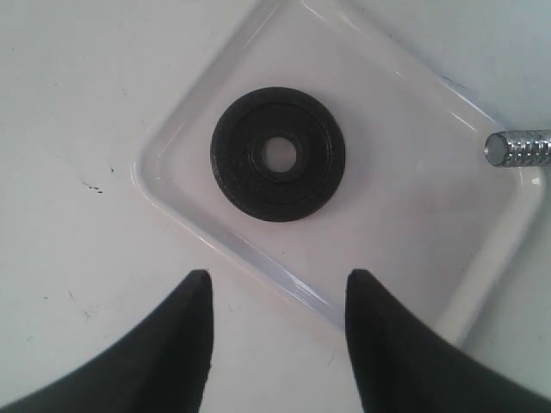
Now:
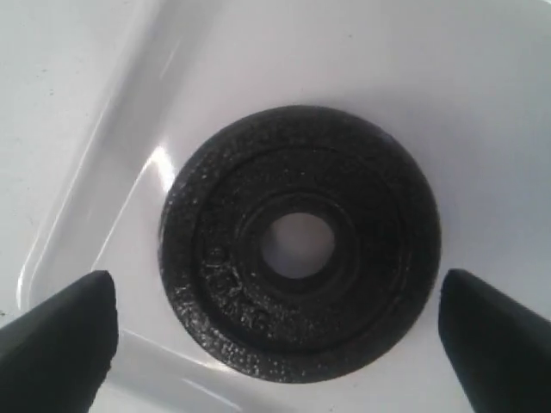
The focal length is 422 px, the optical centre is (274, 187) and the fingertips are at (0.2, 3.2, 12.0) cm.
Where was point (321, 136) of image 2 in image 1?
[295, 100]
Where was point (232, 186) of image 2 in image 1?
[252, 117]
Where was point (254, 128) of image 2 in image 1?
[266, 92]
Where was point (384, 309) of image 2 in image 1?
[318, 185]
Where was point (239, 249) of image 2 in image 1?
[251, 148]
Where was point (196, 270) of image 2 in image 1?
[229, 155]
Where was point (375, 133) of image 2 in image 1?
[319, 104]
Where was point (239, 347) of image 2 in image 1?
[245, 197]
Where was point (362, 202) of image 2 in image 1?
[310, 134]
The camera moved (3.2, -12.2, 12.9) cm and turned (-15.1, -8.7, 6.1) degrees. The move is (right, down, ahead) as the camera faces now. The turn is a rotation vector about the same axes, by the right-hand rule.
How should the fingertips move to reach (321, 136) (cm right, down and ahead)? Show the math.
In image 1: (295, 100)
Lens distortion: small
Without the rotation = (295, 100) rotated by (15.1, 8.7, -6.1) degrees = (349, -34)
Shift in y = -34 - 136 = -170 px
Pixels from centre = -34 - 187 = -221 px
Depth = (focal length * move down - pixels from centre * move ahead) / shift = (422 * (-12.2) - (-221) * 12.9) / (-170) = (-5148.4 - (-2850.9)) / (-170) = -2297.5 / (-170) = 13.5 cm
Right of the camera = (x - centre x) * depth / focal length = (321 - 274) * 13.5 / 422 = 1.5 cm
Down from the camera = (y - centre y) * depth / focal length = (136 - 187) * 13.5 / 422 = -1.6 cm
From the fingertips = (right, down, depth) - fingertips = (1.5, -1.6, 13.5) - (0.2, 3.2, 12.0) = (1.3, -4.8, 1.5) cm
If I closed now, would that point be between the fingertips? no
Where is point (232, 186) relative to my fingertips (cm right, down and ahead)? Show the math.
In image 1: (252, 117)
Lens distortion: small
Without the rotation = (252, 117) rotated by (15.1, 8.7, -6.1) degrees = (303, -6)
Shift in y = -6 - 186 = -192 px
Pixels from centre = -6 - 187 = -193 px
Depth = (focal length * move down - pixels from centre * move ahead) / shift = (422 * (-12.2) - (-193) * 12.9) / (-192) = (-5148.4 - (-2489.7)) / (-192) = -2658.7 / (-192) = 13.8 cm
Right of the camera = (x - centre x) * depth / focal length = (232 - 274) * 13.8 / 422 = -1.4 cm
Down from the camera = (y - centre y) * depth / focal length = (186 - 187) * 13.8 / 422 = 0.0 cm
From the fingertips = (right, down, depth) - fingertips = (-1.4, 0.0, 13.8) - (0.2, 3.2, 12.0) = (-1.6, -3.2, 1.8) cm
If I closed now, would that point be between the fingertips? no
